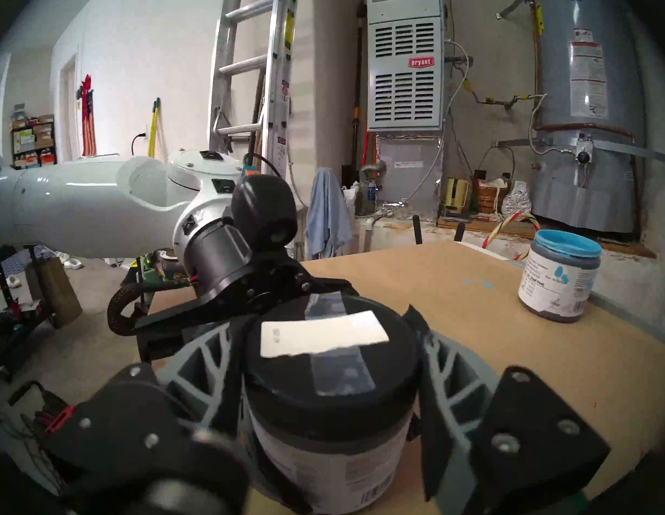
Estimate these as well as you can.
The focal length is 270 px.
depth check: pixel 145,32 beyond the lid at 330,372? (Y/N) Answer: Y
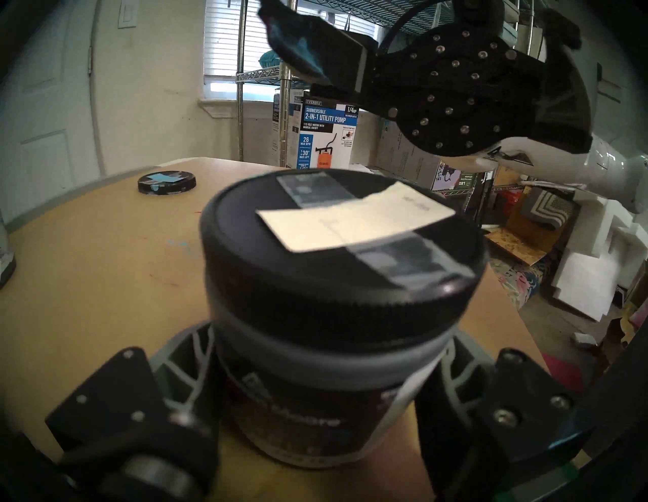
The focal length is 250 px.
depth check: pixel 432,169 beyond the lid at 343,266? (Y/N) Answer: Y
